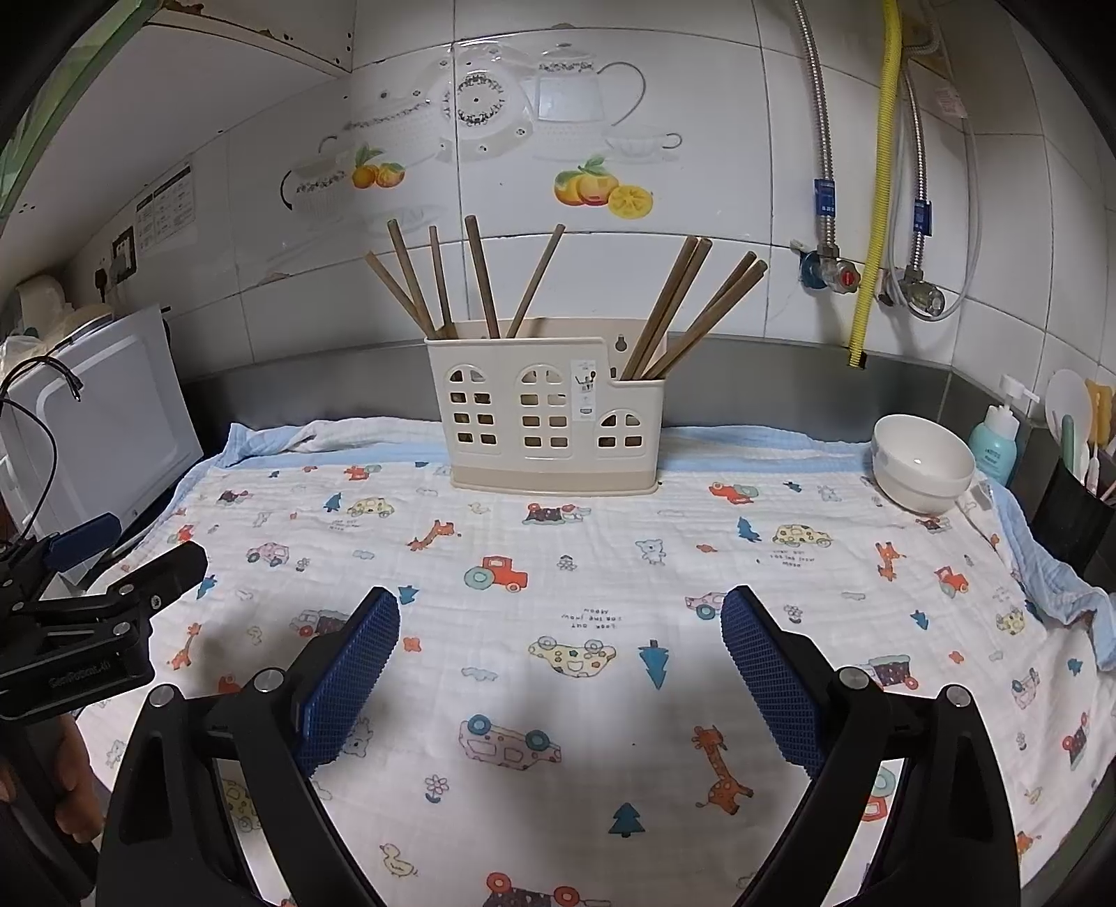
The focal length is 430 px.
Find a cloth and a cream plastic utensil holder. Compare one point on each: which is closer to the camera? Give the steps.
Cloth: pixel (559, 628), depth ≈ 25.7 cm
Cream plastic utensil holder: pixel (536, 411), depth ≈ 34.1 cm
Compare the depths: 25.7 < 34.1
Closer: cloth
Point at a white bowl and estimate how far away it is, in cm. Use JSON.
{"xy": [900, 467], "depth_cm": 30.4}
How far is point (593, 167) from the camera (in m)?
0.349
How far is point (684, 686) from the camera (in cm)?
21.4
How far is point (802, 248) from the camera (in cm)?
36.1
